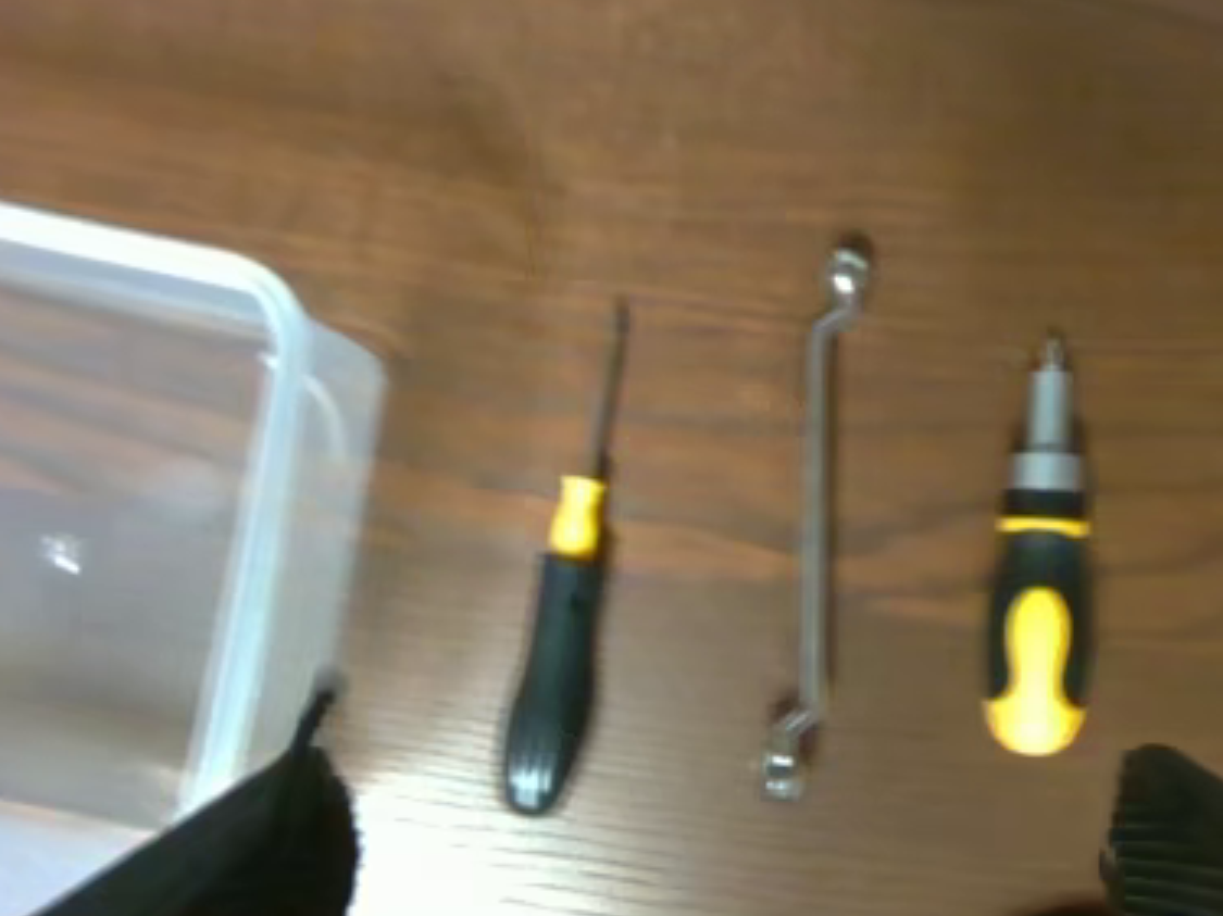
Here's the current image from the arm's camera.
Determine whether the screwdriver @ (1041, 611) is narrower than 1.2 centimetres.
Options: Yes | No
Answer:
No
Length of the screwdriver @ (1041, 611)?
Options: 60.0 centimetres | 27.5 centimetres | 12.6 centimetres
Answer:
12.6 centimetres
